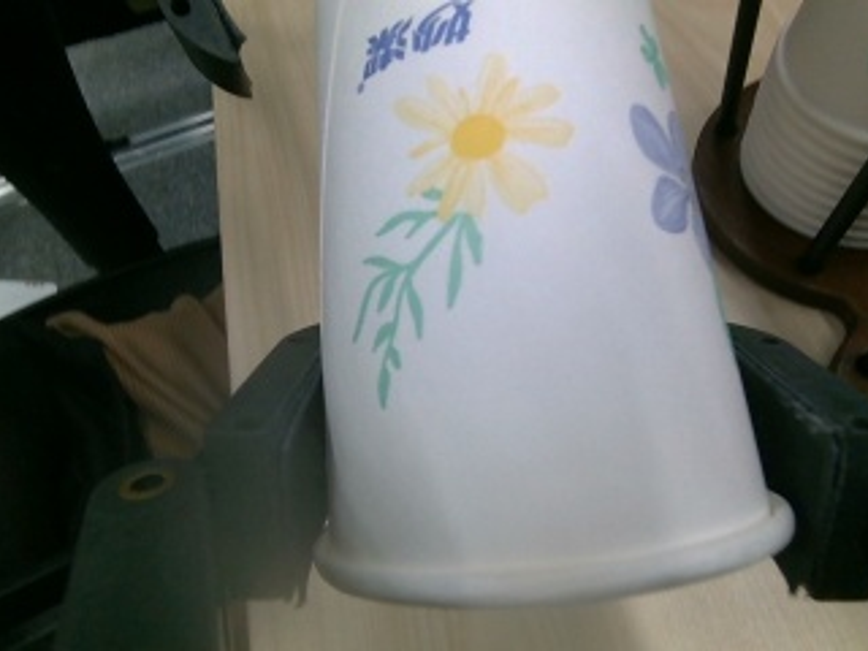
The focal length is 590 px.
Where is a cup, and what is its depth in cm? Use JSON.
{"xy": [527, 297], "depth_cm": 5.4}
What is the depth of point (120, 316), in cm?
42.4
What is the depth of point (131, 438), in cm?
27.3
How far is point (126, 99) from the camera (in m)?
1.341
